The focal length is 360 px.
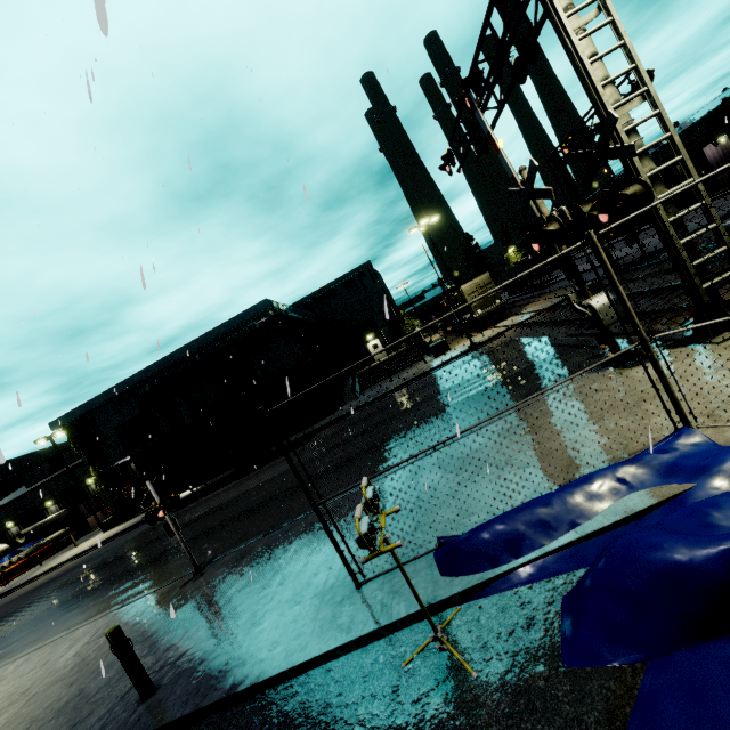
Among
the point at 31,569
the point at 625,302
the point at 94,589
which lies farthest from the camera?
the point at 31,569

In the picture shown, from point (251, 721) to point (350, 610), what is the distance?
1.61 m

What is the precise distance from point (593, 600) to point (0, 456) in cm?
447

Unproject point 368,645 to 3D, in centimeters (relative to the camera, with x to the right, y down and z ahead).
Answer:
(5, 351, 457)

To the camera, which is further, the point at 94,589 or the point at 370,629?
the point at 94,589

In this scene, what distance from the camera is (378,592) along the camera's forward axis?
521 centimetres

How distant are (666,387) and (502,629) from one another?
3822mm

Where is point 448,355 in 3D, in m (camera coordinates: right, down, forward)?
(6.15, -0.71, 26.78)

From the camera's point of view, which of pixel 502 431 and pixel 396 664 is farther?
pixel 502 431

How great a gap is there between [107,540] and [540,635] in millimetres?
33680

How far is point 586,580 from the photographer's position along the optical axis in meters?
3.50

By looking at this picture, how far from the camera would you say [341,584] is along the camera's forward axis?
586 cm

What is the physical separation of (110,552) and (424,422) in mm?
22048

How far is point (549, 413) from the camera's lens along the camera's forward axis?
8.02 meters

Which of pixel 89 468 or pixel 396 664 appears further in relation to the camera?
pixel 89 468

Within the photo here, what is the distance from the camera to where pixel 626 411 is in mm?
6430

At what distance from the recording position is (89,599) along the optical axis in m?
14.3

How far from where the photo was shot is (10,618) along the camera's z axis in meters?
18.7

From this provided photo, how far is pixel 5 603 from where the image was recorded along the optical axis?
80.6 ft

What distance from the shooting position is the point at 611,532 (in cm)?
423

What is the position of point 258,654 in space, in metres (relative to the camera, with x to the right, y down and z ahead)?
(-1.54, 4.18, 5.27)

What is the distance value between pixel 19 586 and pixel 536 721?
134 feet

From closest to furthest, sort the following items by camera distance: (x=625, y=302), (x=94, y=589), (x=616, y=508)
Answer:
1. (x=616, y=508)
2. (x=625, y=302)
3. (x=94, y=589)
